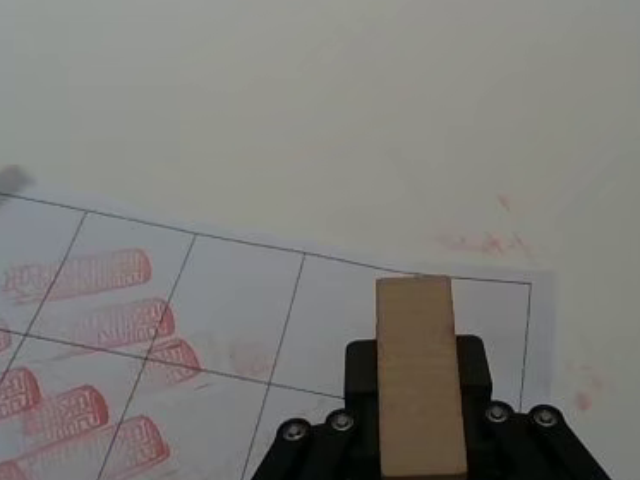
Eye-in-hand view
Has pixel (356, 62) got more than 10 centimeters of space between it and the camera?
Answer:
yep
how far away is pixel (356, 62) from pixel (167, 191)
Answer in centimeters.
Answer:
approx. 7.6 centimeters
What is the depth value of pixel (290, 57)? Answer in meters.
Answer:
approx. 0.228 meters
